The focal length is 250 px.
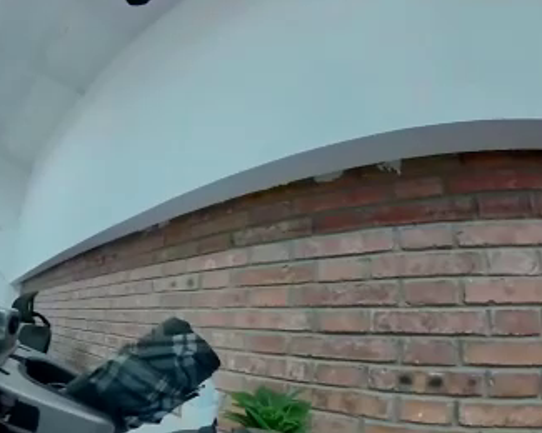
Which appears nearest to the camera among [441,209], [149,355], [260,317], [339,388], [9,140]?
[149,355]

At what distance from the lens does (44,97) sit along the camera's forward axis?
2037 millimetres

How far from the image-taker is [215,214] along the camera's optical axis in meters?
0.85

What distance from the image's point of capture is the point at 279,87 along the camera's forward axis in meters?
0.70

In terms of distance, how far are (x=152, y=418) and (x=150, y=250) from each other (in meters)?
0.92

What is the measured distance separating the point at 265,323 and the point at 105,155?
3.897ft

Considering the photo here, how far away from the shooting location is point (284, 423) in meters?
0.36

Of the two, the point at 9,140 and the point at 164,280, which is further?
the point at 9,140

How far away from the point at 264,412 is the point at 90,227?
111.7 cm

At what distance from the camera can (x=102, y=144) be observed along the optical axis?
1268mm

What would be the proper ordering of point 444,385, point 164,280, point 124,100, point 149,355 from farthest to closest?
point 124,100 → point 164,280 → point 444,385 → point 149,355

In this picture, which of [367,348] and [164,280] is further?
[164,280]

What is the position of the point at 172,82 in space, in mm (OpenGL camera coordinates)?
(-388, 595, -1034)

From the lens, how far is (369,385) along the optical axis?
17.50 inches

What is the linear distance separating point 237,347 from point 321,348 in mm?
235

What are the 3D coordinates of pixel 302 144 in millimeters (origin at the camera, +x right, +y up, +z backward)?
(72, 163, -594)

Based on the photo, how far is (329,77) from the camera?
0.63 m

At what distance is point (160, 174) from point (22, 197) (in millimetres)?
3627

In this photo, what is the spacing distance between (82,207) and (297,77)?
1.20 m

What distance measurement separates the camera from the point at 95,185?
1131 millimetres

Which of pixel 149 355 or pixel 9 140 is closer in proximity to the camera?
pixel 149 355

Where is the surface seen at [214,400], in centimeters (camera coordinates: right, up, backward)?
(-11.6, -40.7, -45.0)

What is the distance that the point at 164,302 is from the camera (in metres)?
0.82
